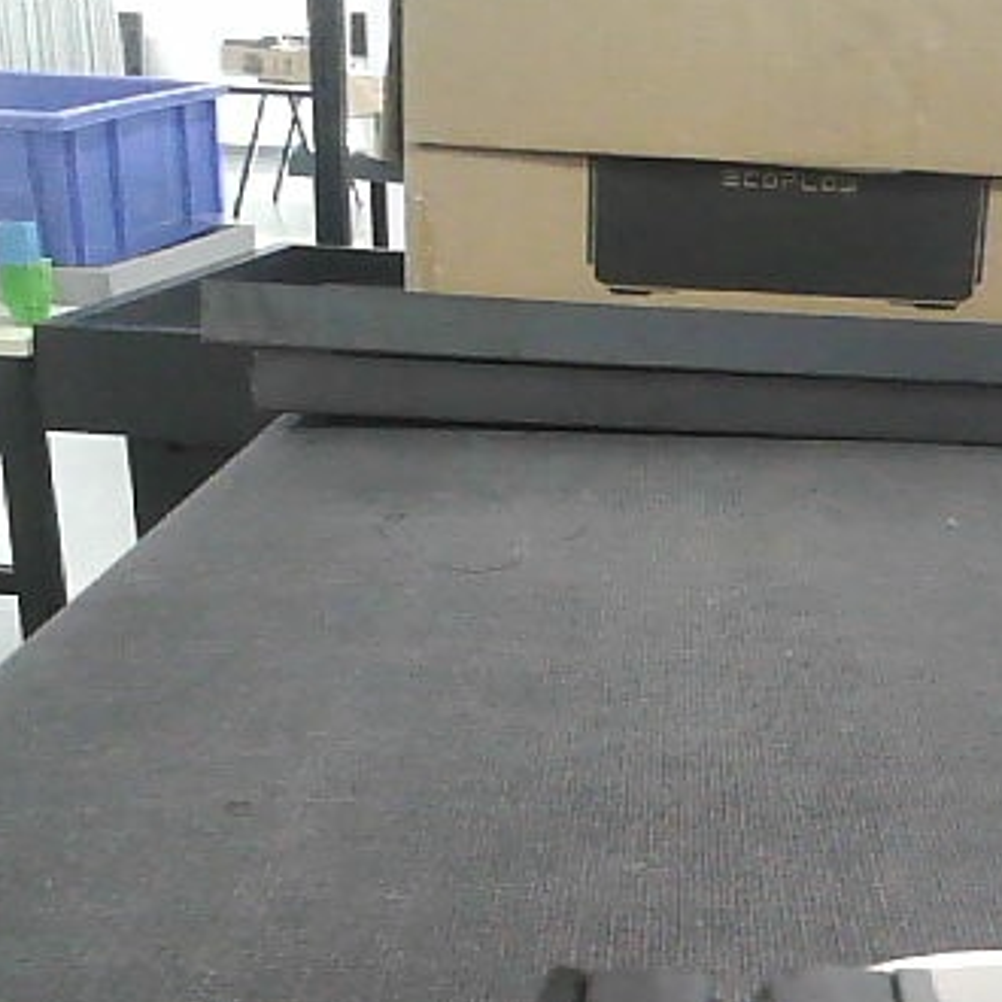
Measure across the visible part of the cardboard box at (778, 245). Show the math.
Real size ≈ 8.3 cm
Endpoints: (775, 311), (782, 168)
Size in the image = √((782 - 775)² + (311 - 168)²) = 143 px
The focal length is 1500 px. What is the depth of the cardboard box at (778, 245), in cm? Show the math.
Depth = focal length × real size / size in the image = 1500 × 8.3 / 143 = 87.1 cm
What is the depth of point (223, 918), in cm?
41.0
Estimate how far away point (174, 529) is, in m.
0.73
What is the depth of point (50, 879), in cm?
42.6
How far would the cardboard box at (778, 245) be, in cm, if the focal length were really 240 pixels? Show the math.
Depth = focal length × real size / size in the image = 240 × 8.3 / 143 = 13.9 cm
